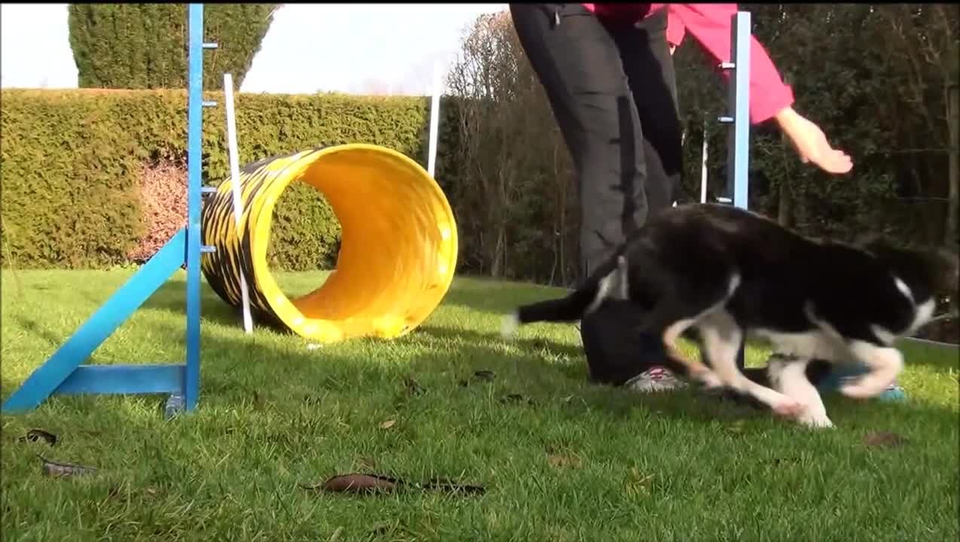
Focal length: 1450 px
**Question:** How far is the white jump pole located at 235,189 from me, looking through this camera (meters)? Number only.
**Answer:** 4.37

